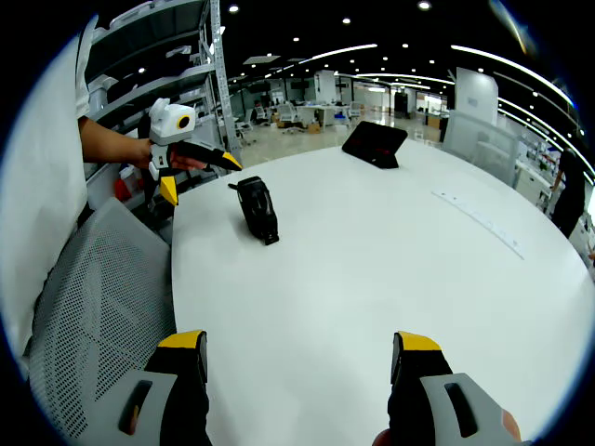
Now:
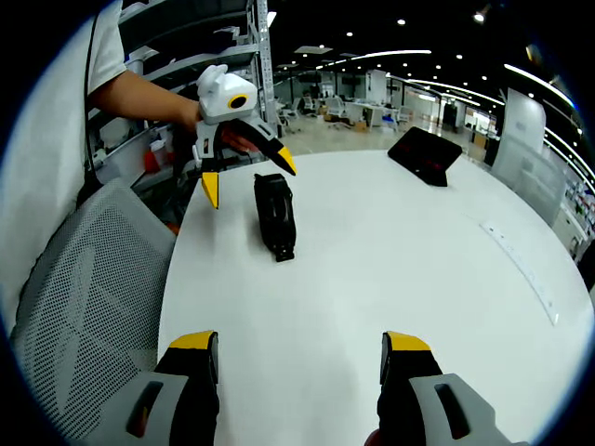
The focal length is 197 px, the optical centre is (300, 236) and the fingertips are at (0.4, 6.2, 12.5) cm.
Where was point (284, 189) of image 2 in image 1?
[263, 186]
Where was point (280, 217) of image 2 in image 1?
[263, 209]
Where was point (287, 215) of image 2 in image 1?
[268, 206]
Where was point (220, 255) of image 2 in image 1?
[217, 252]
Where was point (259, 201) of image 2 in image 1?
[243, 198]
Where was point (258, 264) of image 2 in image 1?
[251, 251]
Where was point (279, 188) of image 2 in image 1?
[258, 186]
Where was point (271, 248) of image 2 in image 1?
[259, 236]
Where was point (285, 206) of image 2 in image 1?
[266, 199]
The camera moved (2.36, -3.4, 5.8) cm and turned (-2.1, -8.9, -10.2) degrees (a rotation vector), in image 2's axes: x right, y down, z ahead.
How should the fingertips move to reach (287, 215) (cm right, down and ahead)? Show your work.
Match in image 1: (268, 206)
Lens distortion: too large to triangulate
Depth ≈ 24.7 cm
Right of the camera = (x - centre x) · depth / focal length = (287 - 300) · 24.7 / 197 = -1.6 cm
Down from the camera = (y - centre y) · depth / focal length = (215 - 236) · 24.7 / 197 = -2.6 cm
From the fingertips = (right, down, depth) - fingertips = (-1.6, -2.6, 24.7) - (0.4, 6.2, 12.5) = (-2.0, -8.8, 12.2) cm
Between the fingers? no
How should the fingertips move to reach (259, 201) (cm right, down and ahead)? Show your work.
Match in image 1: (243, 198)
Lens distortion: small
With the camera's turn undone = (243, 198) rotated by (2.1, 8.9, 10.2) degrees = (282, 185)
Parallax in x = 282 - 259 = 23 px
Pixels from centre = 282 - 300 = -18 px
Depth = (focal length · move right - pixels from centre · move ahead) / parallax = (197 · 2.36 - (-18) · 5.8) / 23 = (464.92 - (-104.4)) / 23 = 569.32 / 23 = 24.8 cm
Right of the camera = (x - centre x) · depth / focal length = (259 - 300) · 24.8 / 197 = -5.2 cm
Down from the camera = (y - centre y) · depth / focal length = (201 - 236) · 24.8 / 197 = -4.4 cm
From the fingertips = (right, down, depth) - fingertips = (-5.2, -4.4, 24.8) - (0.4, 6.2, 12.5) = (-5.6, -10.6, 12.3) cm
Between the fingers? no
